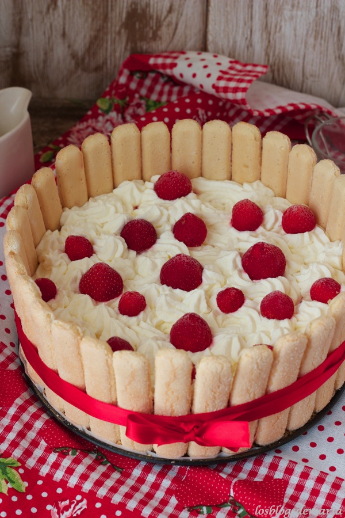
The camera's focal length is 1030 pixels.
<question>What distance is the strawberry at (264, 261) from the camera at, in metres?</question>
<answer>0.822 metres.</answer>
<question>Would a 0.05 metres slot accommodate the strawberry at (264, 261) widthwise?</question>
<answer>Yep.</answer>
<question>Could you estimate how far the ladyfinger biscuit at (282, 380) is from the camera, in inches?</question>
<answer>29.1 inches.</answer>
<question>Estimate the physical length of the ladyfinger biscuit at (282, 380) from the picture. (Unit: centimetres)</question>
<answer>8.3 centimetres.</answer>
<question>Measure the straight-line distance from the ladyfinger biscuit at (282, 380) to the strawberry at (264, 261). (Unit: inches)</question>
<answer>4.7 inches.</answer>
